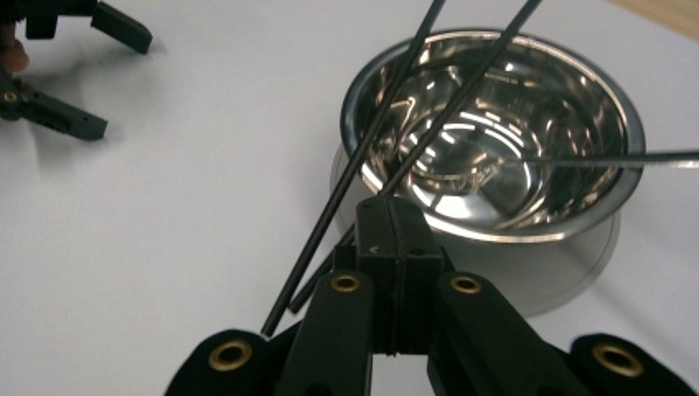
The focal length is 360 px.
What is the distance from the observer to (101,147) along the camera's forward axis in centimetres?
25.0

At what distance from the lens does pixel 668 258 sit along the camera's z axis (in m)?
0.180

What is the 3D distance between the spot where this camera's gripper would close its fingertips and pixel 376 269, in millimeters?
38

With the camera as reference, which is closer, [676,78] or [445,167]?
[445,167]

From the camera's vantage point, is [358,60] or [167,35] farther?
[167,35]

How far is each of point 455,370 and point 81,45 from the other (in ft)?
1.315

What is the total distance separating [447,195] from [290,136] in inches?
4.37

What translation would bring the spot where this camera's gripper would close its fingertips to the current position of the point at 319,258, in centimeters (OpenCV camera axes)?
(-2.5, 2.6, 8.0)

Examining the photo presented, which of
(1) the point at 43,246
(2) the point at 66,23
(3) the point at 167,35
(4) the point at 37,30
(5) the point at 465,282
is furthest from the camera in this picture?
(2) the point at 66,23

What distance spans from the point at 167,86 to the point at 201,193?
115 mm

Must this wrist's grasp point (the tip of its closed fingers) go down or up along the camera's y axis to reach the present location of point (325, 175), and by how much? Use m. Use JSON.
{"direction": "up", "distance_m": 0.020}

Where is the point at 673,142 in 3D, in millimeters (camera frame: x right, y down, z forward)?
(199, -34, 218)

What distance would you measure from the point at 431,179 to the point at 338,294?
146 millimetres

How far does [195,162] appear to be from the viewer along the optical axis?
0.236 meters

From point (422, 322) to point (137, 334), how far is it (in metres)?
0.164

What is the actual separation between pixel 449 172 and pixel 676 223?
122 mm

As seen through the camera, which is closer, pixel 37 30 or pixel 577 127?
pixel 577 127

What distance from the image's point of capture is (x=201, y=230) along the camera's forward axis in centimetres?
20.8

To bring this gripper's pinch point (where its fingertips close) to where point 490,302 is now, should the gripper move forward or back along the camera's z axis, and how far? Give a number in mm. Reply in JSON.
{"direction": "back", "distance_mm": 48}

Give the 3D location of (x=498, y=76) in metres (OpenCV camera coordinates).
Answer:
(0.088, -0.071, 0.210)

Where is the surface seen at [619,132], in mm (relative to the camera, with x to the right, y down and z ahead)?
(125, -30, 164)

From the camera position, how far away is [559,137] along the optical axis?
19.4 cm

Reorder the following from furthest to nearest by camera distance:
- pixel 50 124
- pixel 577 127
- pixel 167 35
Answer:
pixel 167 35 → pixel 50 124 → pixel 577 127

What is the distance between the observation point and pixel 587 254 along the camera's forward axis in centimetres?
18.0

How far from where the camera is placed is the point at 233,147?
240 millimetres

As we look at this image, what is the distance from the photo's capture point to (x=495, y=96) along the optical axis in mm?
213

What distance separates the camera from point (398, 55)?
0.202 metres
